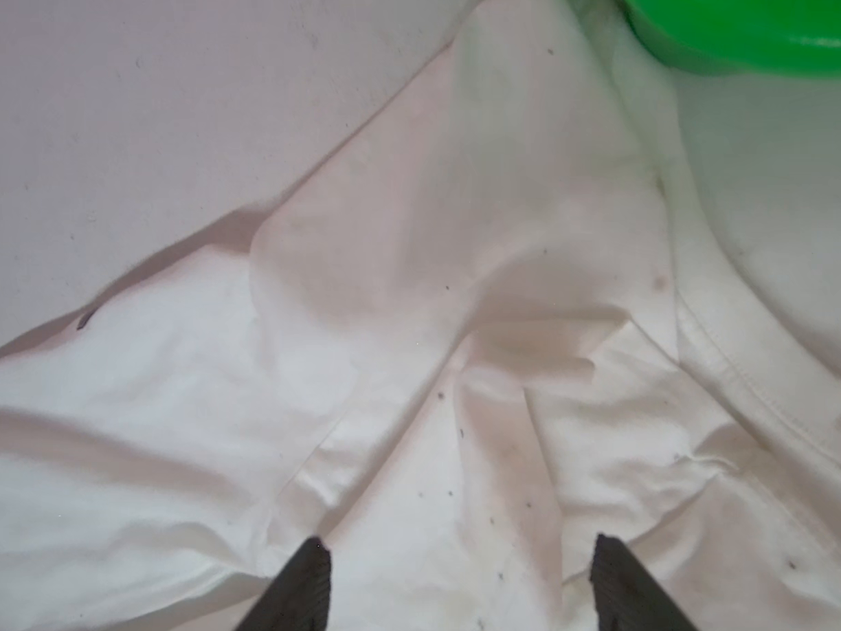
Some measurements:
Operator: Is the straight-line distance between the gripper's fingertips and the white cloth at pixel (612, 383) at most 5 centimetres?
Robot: No
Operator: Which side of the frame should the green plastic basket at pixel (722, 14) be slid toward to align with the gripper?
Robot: Left
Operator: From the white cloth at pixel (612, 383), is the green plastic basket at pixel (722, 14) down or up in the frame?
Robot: Up
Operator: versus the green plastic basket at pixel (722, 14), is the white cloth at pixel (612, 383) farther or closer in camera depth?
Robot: Farther
